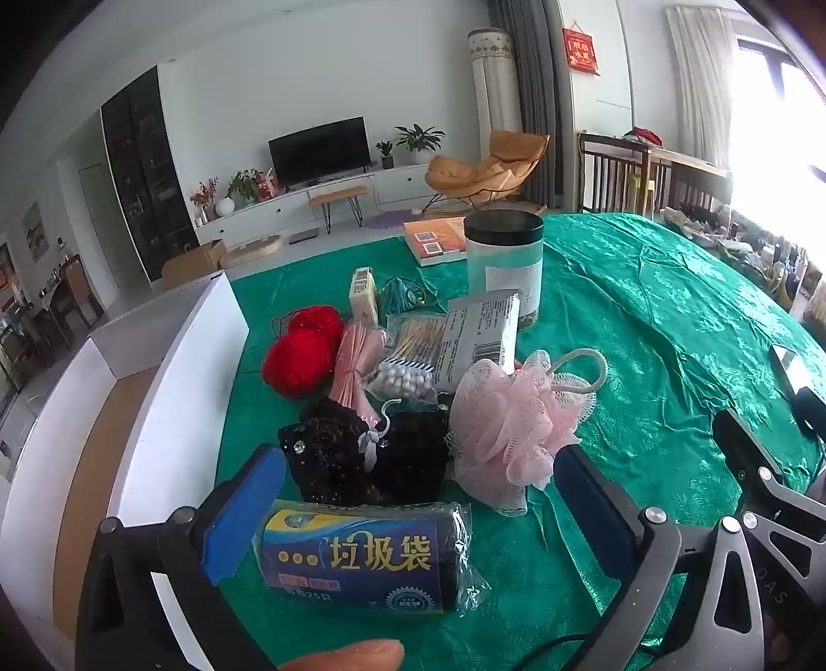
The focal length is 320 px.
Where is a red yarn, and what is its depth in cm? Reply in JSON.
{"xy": [299, 362], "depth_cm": 26.8}
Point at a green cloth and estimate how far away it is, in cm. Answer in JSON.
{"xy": [684, 332], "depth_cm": 29.3}
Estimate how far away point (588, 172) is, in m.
1.895
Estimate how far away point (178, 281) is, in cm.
219.8
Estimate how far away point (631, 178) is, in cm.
154.5
